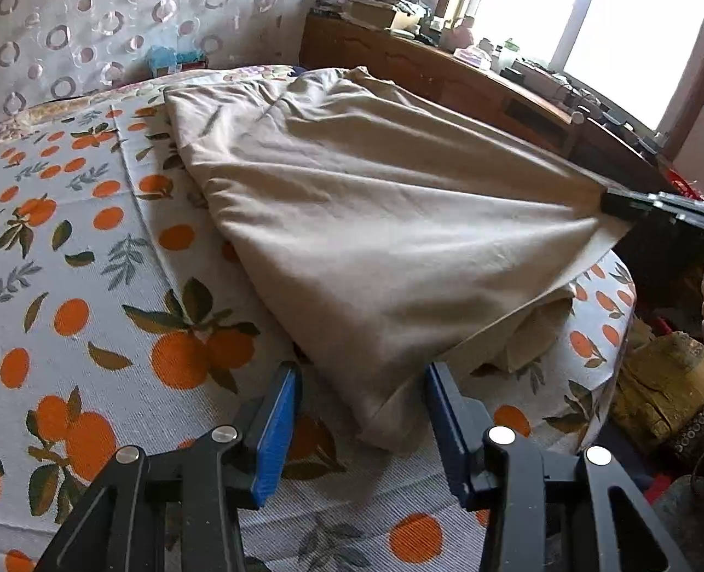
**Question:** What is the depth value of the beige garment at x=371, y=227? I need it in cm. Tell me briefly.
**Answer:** Close to 16.3 centimetres.

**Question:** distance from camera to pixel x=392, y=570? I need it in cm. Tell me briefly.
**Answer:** Looks like 8.6 centimetres.

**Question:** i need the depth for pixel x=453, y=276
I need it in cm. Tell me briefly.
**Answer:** Approximately 14.1 centimetres.

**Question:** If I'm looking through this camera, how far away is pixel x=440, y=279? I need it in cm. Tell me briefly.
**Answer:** About 13.9 centimetres.

